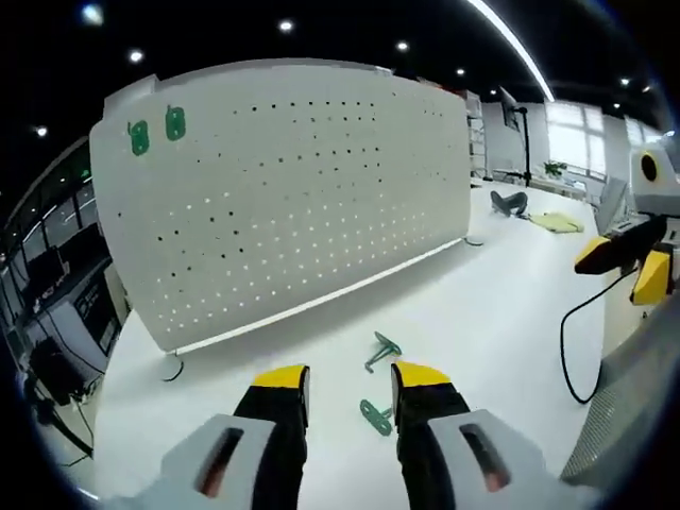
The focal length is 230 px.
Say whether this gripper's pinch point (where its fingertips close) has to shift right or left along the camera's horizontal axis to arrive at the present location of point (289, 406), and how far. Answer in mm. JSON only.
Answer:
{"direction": "left", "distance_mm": 19}

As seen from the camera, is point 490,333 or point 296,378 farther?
point 490,333

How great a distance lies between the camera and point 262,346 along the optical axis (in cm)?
28.3

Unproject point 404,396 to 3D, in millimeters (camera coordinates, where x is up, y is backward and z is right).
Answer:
(-51, -71, 22)

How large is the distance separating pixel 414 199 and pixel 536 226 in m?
0.55

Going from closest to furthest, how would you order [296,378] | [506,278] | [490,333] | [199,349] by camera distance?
[296,378] < [490,333] < [199,349] < [506,278]

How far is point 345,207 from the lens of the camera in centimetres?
33.1

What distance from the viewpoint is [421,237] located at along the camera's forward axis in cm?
44.0

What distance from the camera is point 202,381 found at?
22.1 centimetres

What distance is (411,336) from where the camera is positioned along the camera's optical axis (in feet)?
0.89

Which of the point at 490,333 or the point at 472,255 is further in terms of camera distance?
the point at 472,255

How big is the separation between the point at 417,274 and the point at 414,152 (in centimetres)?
22.8

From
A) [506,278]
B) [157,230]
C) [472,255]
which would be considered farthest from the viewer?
[472,255]

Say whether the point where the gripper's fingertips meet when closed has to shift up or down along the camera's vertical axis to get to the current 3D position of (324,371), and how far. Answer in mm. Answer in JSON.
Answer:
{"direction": "down", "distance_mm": 79}

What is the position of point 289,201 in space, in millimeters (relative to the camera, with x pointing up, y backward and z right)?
(78, -285, -75)

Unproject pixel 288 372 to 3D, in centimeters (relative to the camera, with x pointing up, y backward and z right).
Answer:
(-5.4, -9.6, -2.8)

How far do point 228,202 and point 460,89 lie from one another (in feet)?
17.66

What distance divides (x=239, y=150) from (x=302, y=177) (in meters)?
0.09

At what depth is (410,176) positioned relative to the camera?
374mm

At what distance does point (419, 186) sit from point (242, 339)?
40.2 cm

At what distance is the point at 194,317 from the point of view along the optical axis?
0.26 meters

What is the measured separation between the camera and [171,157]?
186 millimetres

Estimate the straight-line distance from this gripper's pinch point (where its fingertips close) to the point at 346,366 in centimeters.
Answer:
14.1

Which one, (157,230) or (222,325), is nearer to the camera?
(157,230)

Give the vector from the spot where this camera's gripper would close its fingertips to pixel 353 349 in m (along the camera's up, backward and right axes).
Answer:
(-0.061, -0.144, 0.012)

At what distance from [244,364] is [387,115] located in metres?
0.43

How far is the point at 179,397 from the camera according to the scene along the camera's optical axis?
19.0 centimetres
